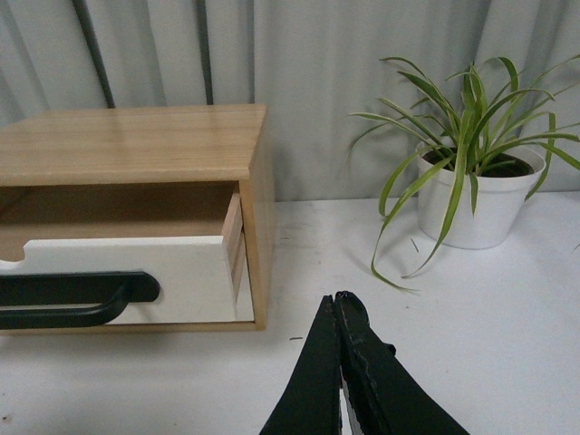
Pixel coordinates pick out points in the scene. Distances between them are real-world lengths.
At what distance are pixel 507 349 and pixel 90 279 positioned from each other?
427 millimetres

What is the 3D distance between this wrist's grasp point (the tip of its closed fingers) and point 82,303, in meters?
0.237

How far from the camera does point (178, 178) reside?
12.77 inches

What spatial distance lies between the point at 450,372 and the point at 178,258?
30.9 centimetres

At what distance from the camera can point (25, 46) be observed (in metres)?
0.537

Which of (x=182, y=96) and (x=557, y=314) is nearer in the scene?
(x=557, y=314)

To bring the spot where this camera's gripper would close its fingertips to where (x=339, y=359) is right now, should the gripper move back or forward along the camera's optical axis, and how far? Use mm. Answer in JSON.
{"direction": "back", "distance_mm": 23}

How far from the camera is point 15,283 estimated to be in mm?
257

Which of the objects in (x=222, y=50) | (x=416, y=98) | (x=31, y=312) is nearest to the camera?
(x=31, y=312)

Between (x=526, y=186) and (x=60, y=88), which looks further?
(x=60, y=88)

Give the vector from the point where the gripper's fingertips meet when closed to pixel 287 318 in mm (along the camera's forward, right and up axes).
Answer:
(351, -11, -98)

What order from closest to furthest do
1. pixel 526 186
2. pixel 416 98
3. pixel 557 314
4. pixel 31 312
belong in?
pixel 31 312, pixel 557 314, pixel 526 186, pixel 416 98

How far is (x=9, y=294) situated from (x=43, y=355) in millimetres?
200

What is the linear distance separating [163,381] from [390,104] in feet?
1.697

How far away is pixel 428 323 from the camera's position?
0.437 m

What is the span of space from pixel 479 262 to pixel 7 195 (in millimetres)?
650

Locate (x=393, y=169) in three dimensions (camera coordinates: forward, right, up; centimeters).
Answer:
(67.9, 19.4, 9.9)

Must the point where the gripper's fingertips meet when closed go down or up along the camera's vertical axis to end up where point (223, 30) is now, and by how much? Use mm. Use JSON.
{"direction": "up", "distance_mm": 304}

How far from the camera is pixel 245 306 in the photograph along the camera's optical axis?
411 millimetres

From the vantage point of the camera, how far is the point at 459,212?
52.7 centimetres

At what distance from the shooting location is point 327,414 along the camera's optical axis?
0.061 metres

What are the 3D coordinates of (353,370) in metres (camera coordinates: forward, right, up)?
(0.077, 0.014, -0.032)

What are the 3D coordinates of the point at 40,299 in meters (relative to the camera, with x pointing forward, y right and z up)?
(0.266, -0.186, -0.058)

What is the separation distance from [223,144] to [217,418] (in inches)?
10.68

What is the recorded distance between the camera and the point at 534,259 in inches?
21.29

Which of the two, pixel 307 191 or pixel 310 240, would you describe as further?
pixel 307 191

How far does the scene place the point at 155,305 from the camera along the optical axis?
27.4 cm
